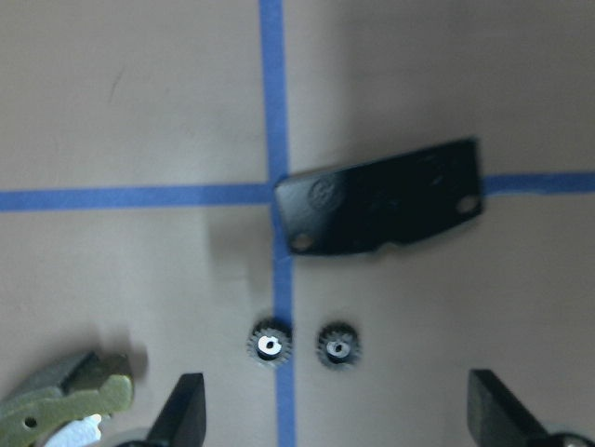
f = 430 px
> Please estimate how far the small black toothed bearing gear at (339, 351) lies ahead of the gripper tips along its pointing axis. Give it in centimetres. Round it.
5cm along the approach axis.
